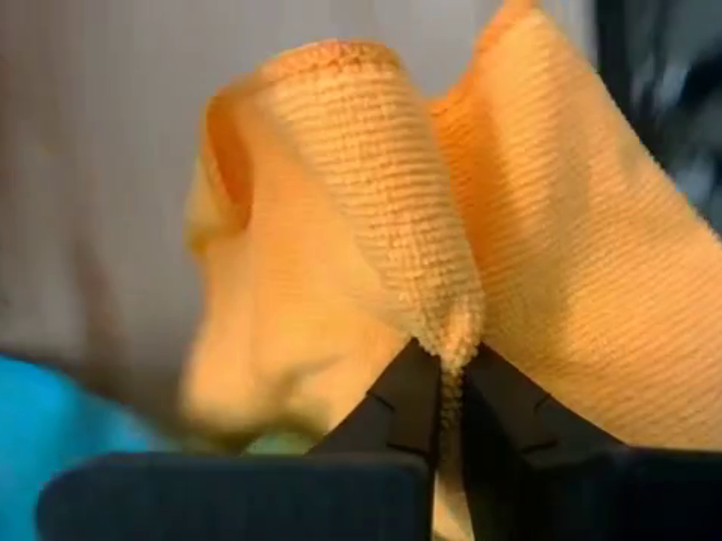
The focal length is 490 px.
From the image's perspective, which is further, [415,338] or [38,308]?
[38,308]

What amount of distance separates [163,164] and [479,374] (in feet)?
0.546

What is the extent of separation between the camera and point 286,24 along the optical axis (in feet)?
0.663

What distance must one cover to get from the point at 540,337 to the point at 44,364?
191mm

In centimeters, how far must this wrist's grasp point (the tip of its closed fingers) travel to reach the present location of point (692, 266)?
6.3

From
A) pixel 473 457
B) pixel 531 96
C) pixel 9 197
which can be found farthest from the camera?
pixel 9 197

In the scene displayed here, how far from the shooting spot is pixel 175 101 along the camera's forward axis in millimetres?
200

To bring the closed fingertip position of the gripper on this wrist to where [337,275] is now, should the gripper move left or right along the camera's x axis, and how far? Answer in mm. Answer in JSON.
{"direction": "left", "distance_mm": 25}

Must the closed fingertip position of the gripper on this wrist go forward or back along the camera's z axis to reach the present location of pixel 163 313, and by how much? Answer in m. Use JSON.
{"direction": "forward", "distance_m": 0.096}

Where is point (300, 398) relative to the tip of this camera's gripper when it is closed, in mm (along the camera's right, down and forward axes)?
(-36, 16, 29)

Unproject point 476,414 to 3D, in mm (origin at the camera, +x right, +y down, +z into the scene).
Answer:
(19, 23, 77)

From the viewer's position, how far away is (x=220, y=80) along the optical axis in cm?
20.1

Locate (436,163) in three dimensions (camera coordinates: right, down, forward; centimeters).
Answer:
(1.5, -2.1, 9.4)

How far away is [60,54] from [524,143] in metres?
0.183

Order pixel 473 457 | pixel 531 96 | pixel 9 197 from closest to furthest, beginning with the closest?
pixel 473 457
pixel 531 96
pixel 9 197

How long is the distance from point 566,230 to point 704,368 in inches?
1.76

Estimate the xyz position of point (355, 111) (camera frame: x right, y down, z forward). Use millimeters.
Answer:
(-1, -29, 89)

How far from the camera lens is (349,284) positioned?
0.376 feet

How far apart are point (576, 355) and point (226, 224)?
0.347 feet

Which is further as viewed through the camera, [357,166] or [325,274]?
[325,274]

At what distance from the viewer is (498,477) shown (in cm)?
6.7

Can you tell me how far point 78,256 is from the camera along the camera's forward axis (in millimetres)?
200

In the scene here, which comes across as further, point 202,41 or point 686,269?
point 202,41

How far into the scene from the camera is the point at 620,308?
0.350 feet

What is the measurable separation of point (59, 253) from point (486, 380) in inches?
7.28

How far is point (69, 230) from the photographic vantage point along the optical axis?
0.199 meters

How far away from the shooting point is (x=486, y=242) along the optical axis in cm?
10.7
